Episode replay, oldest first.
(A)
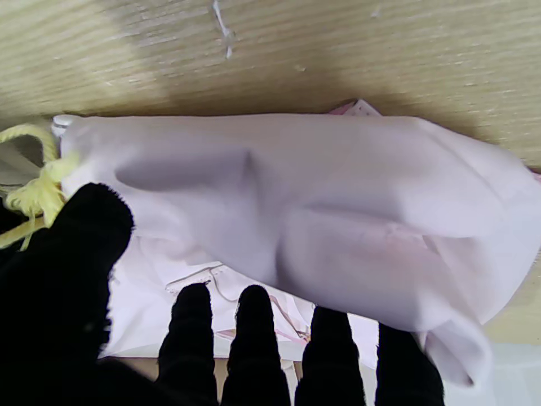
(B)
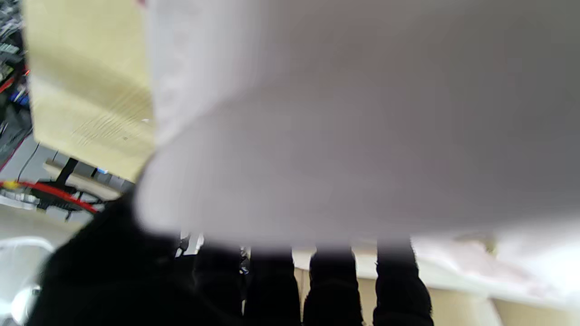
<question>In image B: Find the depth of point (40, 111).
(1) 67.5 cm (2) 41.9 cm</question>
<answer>2</answer>
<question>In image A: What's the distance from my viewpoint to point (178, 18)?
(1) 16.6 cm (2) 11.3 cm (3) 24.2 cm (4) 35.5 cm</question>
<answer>2</answer>
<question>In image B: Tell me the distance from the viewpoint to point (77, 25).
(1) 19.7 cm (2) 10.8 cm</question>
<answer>1</answer>
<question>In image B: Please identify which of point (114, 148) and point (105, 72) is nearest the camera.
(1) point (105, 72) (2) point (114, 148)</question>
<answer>1</answer>
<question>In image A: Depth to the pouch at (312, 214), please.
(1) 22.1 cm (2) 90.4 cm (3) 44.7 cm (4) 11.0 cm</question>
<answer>4</answer>
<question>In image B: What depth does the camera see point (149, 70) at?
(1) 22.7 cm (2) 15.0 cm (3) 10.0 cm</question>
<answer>1</answer>
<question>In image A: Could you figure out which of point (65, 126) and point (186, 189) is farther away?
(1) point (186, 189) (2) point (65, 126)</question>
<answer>2</answer>
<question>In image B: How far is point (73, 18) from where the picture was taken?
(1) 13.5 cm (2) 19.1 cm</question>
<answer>2</answer>
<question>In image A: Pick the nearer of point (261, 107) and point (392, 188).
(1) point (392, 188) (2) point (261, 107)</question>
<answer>1</answer>
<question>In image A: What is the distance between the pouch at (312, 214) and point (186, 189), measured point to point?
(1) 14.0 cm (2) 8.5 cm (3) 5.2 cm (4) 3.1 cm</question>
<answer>3</answer>
